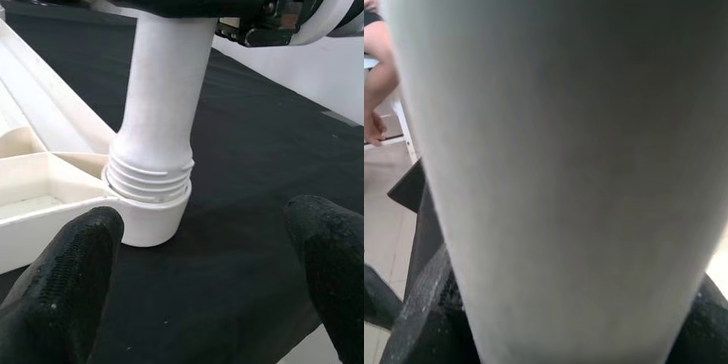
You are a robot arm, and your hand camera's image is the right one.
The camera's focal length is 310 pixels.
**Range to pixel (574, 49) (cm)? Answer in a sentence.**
The depth of pixel (574, 49) is 3.8 cm.

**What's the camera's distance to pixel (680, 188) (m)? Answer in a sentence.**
In this image, the depth of pixel (680, 188) is roughly 0.048 m.

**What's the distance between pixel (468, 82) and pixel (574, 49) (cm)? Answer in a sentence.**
Measured point to point, pixel (468, 82) and pixel (574, 49) are 1.5 cm apart.

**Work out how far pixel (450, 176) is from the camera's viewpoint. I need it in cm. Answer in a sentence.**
The depth of pixel (450, 176) is 5.1 cm.

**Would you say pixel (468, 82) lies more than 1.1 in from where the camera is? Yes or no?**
yes

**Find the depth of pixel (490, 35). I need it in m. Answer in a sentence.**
The z-distance from the camera to pixel (490, 35) is 0.039 m.

